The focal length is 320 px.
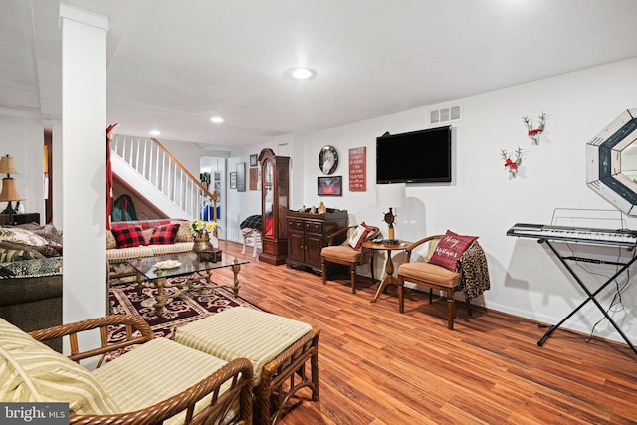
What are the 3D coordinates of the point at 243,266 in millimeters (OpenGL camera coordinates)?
(-1287, -921, -5480)

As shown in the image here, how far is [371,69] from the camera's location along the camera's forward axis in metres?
2.76

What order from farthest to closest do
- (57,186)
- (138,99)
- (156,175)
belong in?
1. (156,175)
2. (57,186)
3. (138,99)

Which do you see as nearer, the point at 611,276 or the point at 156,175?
the point at 611,276

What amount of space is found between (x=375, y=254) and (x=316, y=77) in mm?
2628

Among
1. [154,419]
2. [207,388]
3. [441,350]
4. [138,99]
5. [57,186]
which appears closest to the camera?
[154,419]

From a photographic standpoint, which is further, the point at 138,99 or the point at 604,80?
the point at 138,99

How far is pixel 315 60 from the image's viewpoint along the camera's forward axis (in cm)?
258

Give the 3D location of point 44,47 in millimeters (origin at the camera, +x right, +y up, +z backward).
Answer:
(-1984, 1195, -2314)

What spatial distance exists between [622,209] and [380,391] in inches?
97.5

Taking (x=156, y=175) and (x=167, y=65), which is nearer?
(x=167, y=65)

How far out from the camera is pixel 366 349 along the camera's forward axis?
2.58 meters

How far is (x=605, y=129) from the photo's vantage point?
271 cm

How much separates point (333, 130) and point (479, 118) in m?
2.31

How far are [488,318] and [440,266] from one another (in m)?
0.70

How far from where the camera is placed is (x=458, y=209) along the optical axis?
3.70m

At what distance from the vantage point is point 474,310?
3473mm

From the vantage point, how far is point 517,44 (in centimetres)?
231

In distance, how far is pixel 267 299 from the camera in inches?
150

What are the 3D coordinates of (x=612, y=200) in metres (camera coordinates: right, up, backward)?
(2.46, 0.10, -2.67)

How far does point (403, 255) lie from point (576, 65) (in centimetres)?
261

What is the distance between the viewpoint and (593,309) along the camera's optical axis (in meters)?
2.81

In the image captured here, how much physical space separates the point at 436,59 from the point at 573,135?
1487 millimetres
